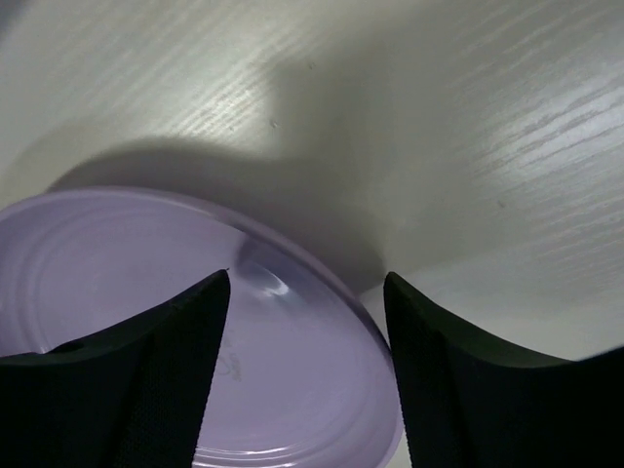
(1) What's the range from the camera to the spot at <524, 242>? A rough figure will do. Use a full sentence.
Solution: In camera coordinates, the spot at <524, 242> has a depth of 14 cm.
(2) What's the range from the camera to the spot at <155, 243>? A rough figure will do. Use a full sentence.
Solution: In camera coordinates, the spot at <155, 243> has a depth of 15 cm.
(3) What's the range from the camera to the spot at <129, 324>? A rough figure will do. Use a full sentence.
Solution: In camera coordinates, the spot at <129, 324> has a depth of 9 cm.
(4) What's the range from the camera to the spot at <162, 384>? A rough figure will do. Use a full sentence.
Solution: In camera coordinates, the spot at <162, 384> has a depth of 9 cm.
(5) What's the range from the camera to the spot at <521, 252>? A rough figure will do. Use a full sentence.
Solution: In camera coordinates, the spot at <521, 252> has a depth of 14 cm.
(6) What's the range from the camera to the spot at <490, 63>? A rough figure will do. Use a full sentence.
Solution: In camera coordinates, the spot at <490, 63> has a depth of 11 cm.
